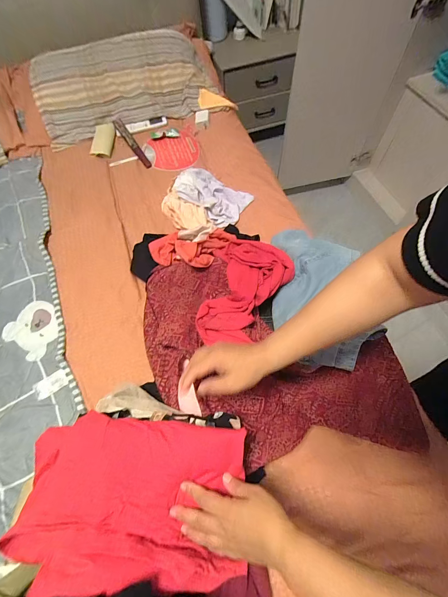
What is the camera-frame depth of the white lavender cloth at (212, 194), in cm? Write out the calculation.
Edges: (175, 178), (241, 214)
Actual span across the line of sight ≈ 23.0 cm
Apparent span = √((241 − 175)² + (214 − 178)²) = 75 px
Focal length ≈ 280 px
Depth = focal length × actual span / apparent span = 280 × 23.0 / 75 = 85.9 cm
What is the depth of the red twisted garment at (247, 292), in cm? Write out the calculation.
Edges: (261, 241), (231, 343)
Actual span across the line of sight ≈ 23.1 cm
Apparent span = √((261 − 231)² + (343 − 241)²) = 106 px
Depth = focal length × actual span / apparent span = 280 × 23.1 / 106 = 61.0 cm
